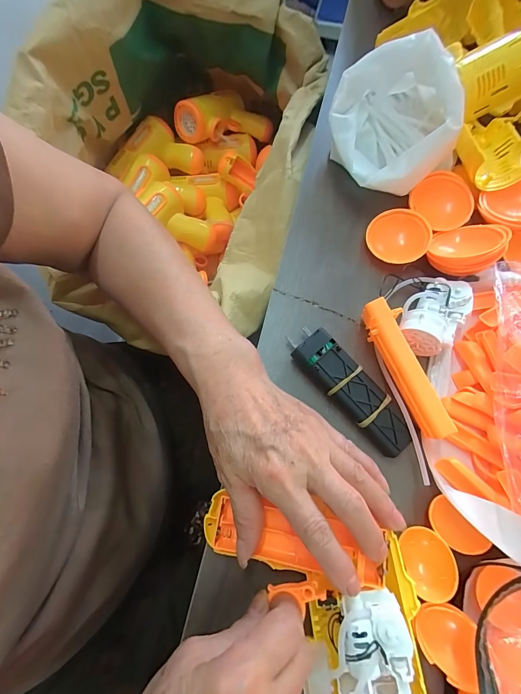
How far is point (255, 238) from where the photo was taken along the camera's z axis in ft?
1.218

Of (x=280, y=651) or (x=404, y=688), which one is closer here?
(x=280, y=651)

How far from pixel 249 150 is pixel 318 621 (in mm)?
637

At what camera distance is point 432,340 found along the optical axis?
0.807 ft

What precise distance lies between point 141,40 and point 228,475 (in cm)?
56.1

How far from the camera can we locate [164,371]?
0.400 metres

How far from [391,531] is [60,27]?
0.575 meters

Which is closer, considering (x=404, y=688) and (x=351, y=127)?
(x=404, y=688)

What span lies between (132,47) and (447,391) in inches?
22.03

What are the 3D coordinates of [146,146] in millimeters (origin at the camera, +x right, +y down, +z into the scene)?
(-184, -324, 518)

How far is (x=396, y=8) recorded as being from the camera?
0.392 metres

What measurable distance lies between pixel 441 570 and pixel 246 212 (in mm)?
380

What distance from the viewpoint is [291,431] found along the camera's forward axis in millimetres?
199

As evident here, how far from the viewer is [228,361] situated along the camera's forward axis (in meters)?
0.224

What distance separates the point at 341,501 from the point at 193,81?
644mm

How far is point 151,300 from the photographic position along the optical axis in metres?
0.242

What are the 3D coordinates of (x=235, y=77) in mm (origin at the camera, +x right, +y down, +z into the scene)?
(-40, -433, 515)

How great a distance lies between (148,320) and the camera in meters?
0.251

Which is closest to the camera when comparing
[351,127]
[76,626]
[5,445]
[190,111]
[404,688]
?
[5,445]

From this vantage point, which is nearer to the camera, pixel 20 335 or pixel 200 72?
pixel 20 335

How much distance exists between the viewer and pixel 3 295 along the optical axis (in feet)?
0.536

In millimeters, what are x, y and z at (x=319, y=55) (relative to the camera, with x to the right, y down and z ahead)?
(82, -408, 448)

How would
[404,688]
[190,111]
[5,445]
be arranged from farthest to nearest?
[190,111] > [404,688] > [5,445]
